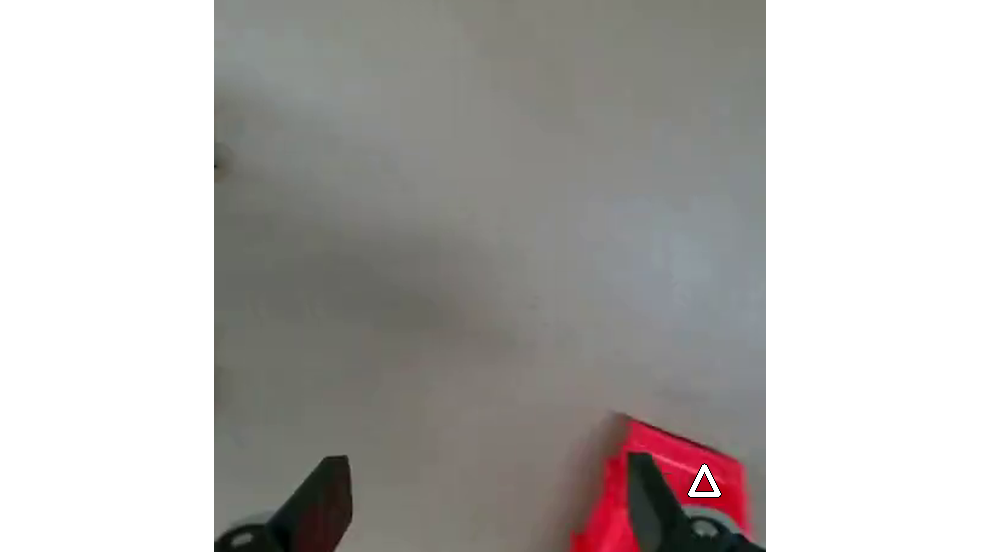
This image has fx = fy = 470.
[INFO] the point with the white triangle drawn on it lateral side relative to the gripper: right
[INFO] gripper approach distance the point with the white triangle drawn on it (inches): 10.4
